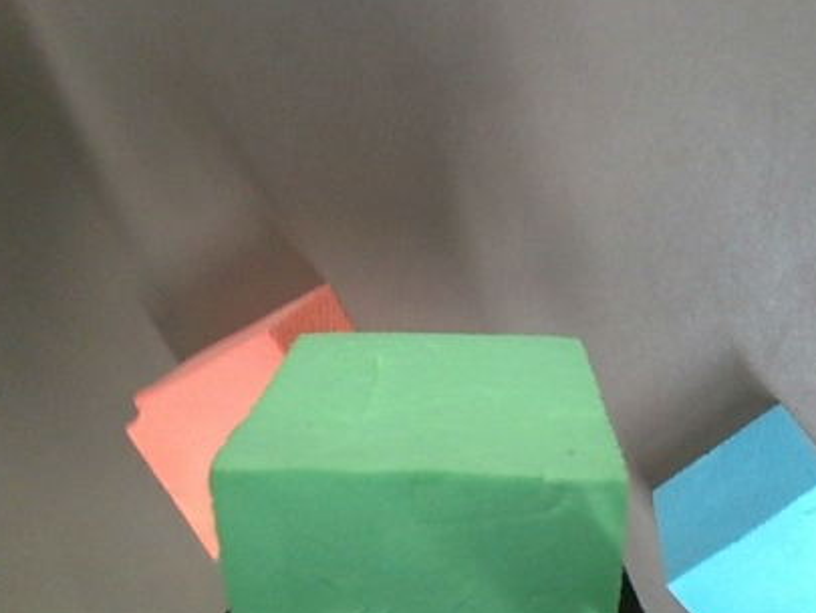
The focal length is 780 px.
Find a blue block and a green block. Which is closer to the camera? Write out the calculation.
Blue block: pixel (780, 561), depth ≈ 23.3 cm
Green block: pixel (422, 486), depth ≈ 10.7 cm
Comparison: 10.7 < 23.3
Closer to the camera: green block
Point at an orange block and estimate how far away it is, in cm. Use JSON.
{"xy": [190, 414], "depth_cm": 24.0}
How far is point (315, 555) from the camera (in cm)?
11.1
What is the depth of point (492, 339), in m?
0.157
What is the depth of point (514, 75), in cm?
26.3
